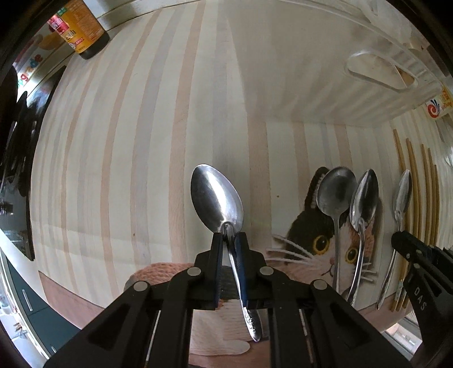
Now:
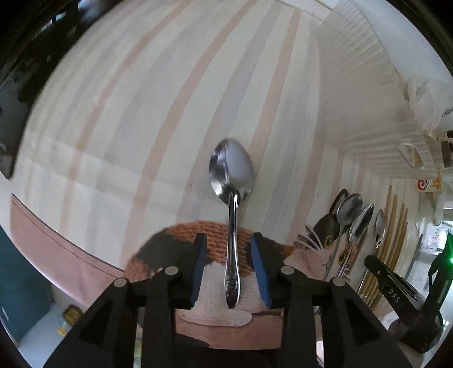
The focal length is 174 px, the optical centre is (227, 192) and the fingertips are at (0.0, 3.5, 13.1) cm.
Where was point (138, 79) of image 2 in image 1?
[77, 158]
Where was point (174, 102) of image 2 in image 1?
[102, 167]
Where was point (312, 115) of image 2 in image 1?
[236, 96]
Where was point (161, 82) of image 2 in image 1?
[91, 152]
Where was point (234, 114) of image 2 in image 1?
[147, 151]
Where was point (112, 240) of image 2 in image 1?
[105, 294]
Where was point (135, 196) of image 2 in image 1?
[104, 255]
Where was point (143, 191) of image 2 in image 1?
[108, 250]
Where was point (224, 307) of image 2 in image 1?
[212, 339]
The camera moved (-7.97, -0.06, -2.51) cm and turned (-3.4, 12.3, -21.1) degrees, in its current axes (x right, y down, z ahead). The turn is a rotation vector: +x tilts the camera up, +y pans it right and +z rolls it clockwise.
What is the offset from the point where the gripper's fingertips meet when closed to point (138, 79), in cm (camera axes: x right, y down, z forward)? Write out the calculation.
Same point in image 1: (77, 158)
Lens distortion: too large to triangulate
Estimated depth ≈ 11.9 cm
Right of the camera ≈ -8.3 cm
Down from the camera ≈ -10.4 cm
From the fingertips = (right, down, depth) - fingertips = (-8.3, -10.4, 11.9) - (0.0, 3.5, 13.1) = (-8.3, -13.9, -1.2) cm
Between the fingers? no
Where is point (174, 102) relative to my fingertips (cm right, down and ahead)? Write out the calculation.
Same point in image 1: (102, 167)
Lens distortion: too large to triangulate
Estimated depth ≈ 12.7 cm
Right of the camera ≈ -4.5 cm
Down from the camera ≈ -7.5 cm
From the fingertips = (right, down, depth) - fingertips = (-4.5, -7.5, 12.7) - (0.0, 3.5, 13.1) = (-4.5, -11.0, -0.4) cm
Between the fingers? no
